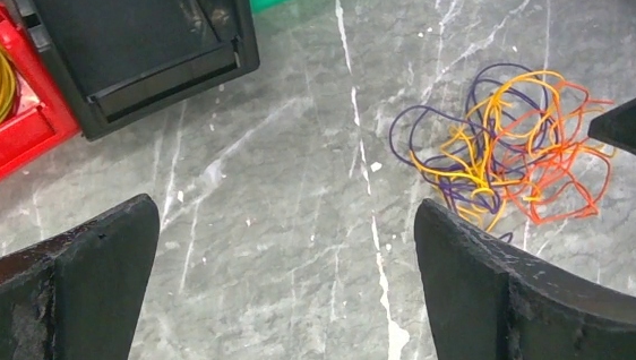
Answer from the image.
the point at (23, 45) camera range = 238 mm
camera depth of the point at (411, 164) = 381 mm
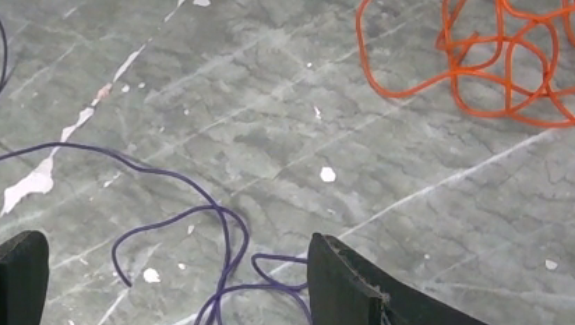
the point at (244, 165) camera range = 288 mm
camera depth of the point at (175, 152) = 294 mm
